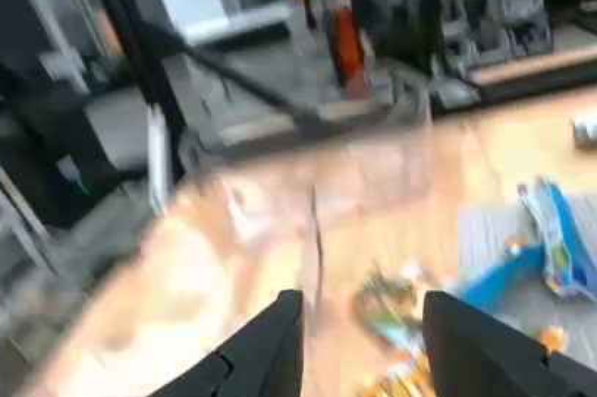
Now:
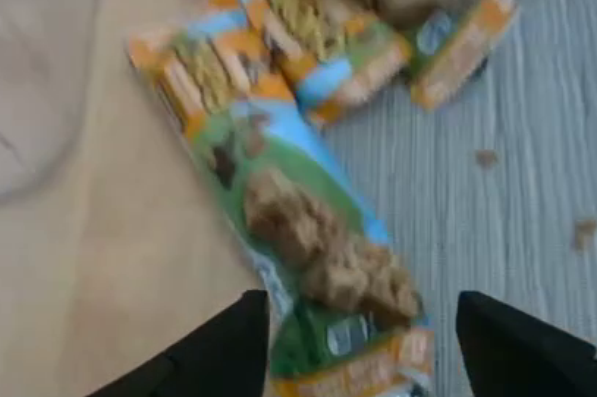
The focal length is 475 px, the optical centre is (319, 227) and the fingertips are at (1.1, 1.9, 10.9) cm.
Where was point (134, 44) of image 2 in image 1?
[358, 387]
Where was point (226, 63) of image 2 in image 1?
[409, 392]
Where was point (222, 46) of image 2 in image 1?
[404, 379]
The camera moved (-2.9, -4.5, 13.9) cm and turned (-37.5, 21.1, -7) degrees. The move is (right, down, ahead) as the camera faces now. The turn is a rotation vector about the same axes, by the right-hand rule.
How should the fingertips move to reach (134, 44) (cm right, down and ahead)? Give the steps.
Match in image 1: (358, 387)
Lens distortion: small
With the camera's turn undone = (358, 387) rotated by (37.5, -21.1, 7) degrees = (172, 53)
Shift in x = 172 - 134 = 38 px
Pixels from centre = 172 - 319 = -147 px
Depth = (focal length · move right - pixels from centre · move ahead) / shift = (475 · (-2.9) - (-147) · 13.9) / 38 = (-1377.5 - (-2043.3)) / 38 = 665.8 / 38 = 17.5 cm
Right of the camera = (x - centre x) · depth / focal length = (134 - 319) · 17.5 / 475 = -6.8 cm
Down from the camera = (y - centre y) · depth / focal length = (44 - 227) · 17.5 / 475 = -6.7 cm
Offset = (right, down, depth) - fingertips = (-6.8, -6.7, 17.5) - (1.1, 1.9, 10.9) = (-7.9, -8.6, 6.6) cm
Is that point where the fingertips would close? no
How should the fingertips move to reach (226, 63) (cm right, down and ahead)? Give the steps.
Match in image 1: (409, 392)
Lens distortion: small
With the camera's turn undone = (409, 392) rotated by (37.5, -21.1, 7) degrees = (225, 65)
Shift in y = 65 - 63 = 2 px, too small to triangulate
Depth by eye ≈ 14.3 cm
Right of the camera = (x - centre x) · depth / focal length = (226 - 319) · 14.3 / 475 = -2.8 cm
Down from the camera = (y - centre y) · depth / focal length = (63 - 227) · 14.3 / 475 = -4.9 cm
Offset = (right, down, depth) - fingertips = (-2.8, -4.9, 14.3) - (1.1, 1.9, 10.9) = (-3.9, -6.8, 3.4) cm
Is that point where the fingertips would close? no
